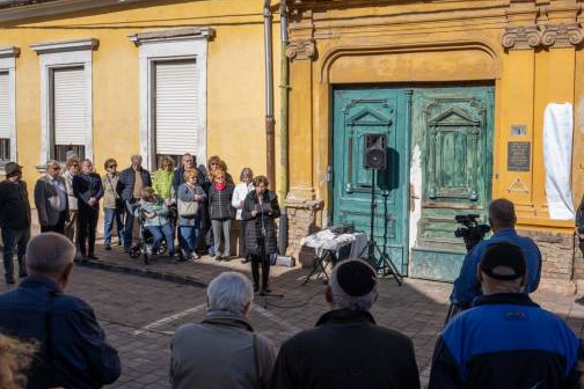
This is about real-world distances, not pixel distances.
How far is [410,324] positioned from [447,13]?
15.7ft

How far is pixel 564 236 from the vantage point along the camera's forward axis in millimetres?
9070

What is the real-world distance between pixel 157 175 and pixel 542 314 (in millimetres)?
9811

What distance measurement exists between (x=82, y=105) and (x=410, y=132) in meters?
7.56

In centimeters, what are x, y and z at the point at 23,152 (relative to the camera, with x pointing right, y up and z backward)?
(-626, 99, -1552)

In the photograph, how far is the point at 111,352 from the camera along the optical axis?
350cm

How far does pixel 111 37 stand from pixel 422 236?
24.9 ft

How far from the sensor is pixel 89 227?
11.5 meters

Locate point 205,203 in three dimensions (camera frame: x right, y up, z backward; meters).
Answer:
(-1.54, -0.16, -11.80)

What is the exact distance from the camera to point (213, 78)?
12.0 meters

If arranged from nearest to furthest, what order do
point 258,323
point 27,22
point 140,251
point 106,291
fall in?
point 258,323, point 106,291, point 140,251, point 27,22

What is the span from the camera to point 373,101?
10.7 metres

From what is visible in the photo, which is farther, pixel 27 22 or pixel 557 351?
pixel 27 22

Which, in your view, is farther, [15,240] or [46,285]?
[15,240]

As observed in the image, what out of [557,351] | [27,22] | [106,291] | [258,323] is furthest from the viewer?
[27,22]

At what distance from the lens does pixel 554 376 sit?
9.70 feet

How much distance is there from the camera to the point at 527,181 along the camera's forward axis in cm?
932

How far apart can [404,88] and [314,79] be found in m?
1.57

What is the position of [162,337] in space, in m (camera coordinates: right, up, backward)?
(-1.45, -1.61, -7.45)

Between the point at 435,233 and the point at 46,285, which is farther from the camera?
the point at 435,233

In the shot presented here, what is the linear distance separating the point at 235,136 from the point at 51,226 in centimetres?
347

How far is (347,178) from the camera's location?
1100 cm

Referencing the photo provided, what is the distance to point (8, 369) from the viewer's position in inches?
65.1
